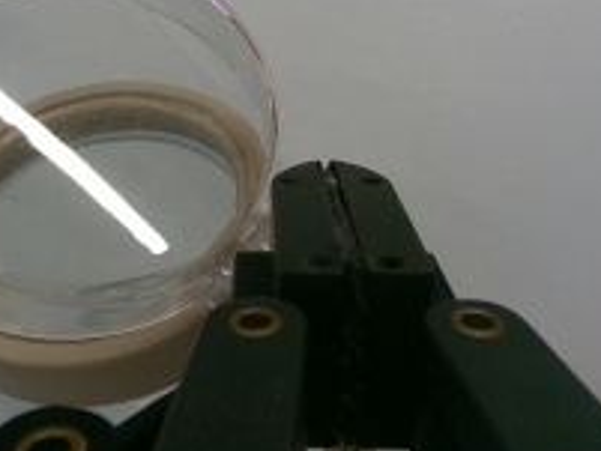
The extra depth of pixel [557, 100] over pixel [363, 186] is 7.7 in.
The lid at [58, 106] lies at roughly 6.1 in from the camera.
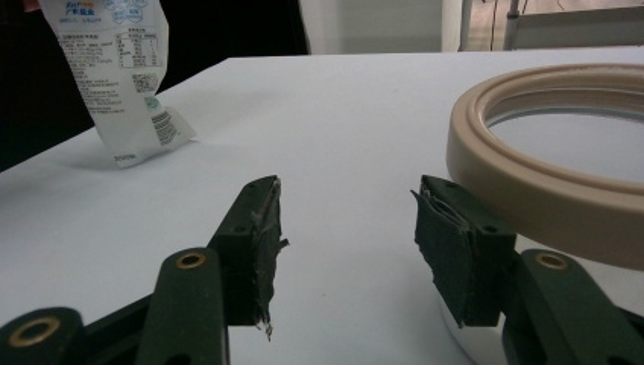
The extra depth of pixel [129, 76] over pixel [568, 207] is 8.0 in.
The bag at [114, 69] lies at roughly 10.5 in from the camera.
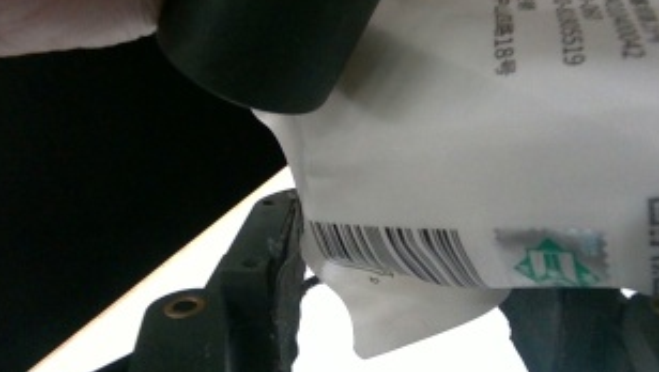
The extra depth of pixel [217, 236] over pixel [493, 208] is 15.4 in.
The packet at [548, 125] lies at roughly 2.4 in from the camera.
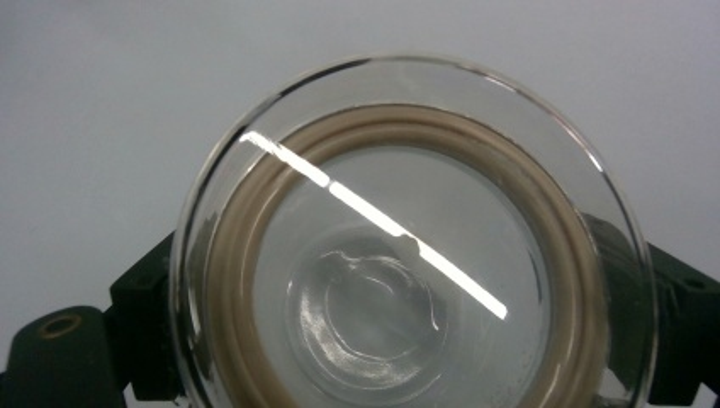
Pixel [95, 126] lies at roughly 8.2 in from the camera.
